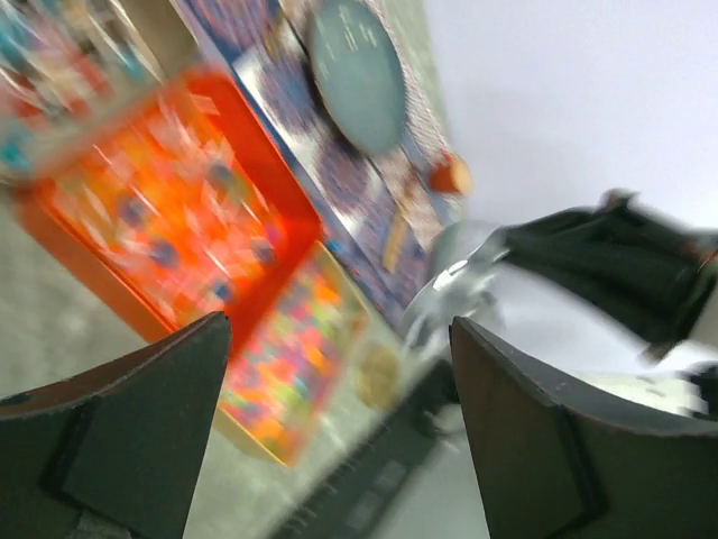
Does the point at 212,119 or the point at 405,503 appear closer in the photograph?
the point at 212,119

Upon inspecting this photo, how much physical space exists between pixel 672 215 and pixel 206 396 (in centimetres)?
83.4

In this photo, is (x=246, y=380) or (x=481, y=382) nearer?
(x=481, y=382)

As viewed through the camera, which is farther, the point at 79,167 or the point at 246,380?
the point at 246,380

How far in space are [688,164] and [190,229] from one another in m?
0.75

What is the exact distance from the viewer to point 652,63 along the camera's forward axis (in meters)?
0.67

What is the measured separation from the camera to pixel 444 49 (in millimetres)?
833

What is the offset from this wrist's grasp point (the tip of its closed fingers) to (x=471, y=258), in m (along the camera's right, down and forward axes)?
(0.067, -0.025, 0.084)

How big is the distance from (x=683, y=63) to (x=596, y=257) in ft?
1.94

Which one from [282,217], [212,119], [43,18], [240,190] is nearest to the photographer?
[43,18]

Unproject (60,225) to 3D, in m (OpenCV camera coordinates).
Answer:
(-0.179, -0.028, 0.262)

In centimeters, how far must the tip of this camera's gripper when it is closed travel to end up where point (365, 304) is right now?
43.3

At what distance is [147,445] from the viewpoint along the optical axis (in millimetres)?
92

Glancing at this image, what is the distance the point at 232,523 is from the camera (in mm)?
401

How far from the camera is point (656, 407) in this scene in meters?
0.52

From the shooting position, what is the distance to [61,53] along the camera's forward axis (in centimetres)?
30.7

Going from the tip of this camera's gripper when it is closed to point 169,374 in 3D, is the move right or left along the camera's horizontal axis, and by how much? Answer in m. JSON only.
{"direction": "left", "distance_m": 0.038}

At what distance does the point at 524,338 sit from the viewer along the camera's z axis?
958 millimetres

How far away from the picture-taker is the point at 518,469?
0.09 m

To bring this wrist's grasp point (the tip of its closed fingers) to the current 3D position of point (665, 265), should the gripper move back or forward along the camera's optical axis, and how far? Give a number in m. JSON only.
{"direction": "forward", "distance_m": 0.098}

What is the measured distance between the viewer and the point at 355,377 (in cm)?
55.6

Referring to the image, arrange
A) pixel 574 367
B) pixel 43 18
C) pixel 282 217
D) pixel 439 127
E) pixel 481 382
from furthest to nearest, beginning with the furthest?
pixel 574 367 → pixel 439 127 → pixel 282 217 → pixel 43 18 → pixel 481 382

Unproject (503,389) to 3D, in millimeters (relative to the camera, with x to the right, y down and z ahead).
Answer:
(32, 26, 96)

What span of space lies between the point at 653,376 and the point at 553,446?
59.4 centimetres

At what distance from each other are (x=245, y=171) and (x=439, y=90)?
535mm

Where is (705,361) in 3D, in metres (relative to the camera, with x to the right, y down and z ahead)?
(0.565, 0.144, 0.705)

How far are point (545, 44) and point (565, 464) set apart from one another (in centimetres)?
84.1
